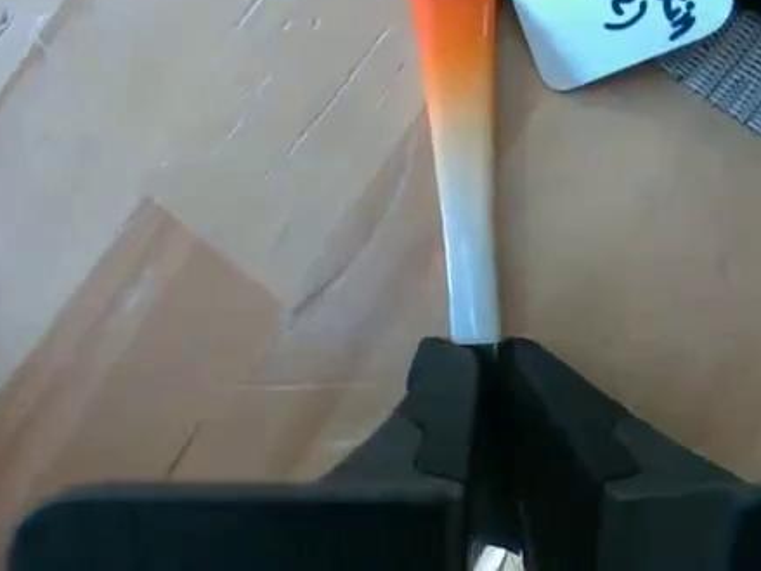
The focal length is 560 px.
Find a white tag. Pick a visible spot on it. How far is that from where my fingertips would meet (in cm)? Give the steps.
Where the fingertips would meet: at (488, 362), depth ≈ 11.0 cm
White tag: at (617, 4), depth ≈ 9.4 cm
Ahead = object depth − fingertip depth = 9.4 − 11.0 = -1.6 cm
Right of the fingertips ≈ 2.1 cm
Down from the fingertips ≈ -6.3 cm
Distance = √(ahead² + right² + down²) = √((-1.6)² + 2.1² + (-6.3)²) = 6.8 cm
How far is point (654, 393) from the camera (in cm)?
10.0
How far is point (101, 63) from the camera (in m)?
0.125
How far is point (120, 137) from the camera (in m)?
0.123
